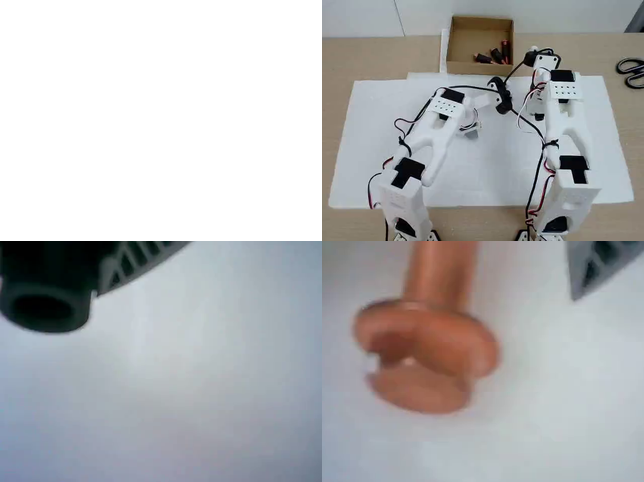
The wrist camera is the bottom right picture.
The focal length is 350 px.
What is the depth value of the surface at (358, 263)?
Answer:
0.143 m
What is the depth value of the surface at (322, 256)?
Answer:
0.144 m
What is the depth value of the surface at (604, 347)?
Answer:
0.140 m
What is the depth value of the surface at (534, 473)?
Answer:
0.157 m
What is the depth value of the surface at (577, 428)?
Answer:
0.150 m
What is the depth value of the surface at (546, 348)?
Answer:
0.143 m
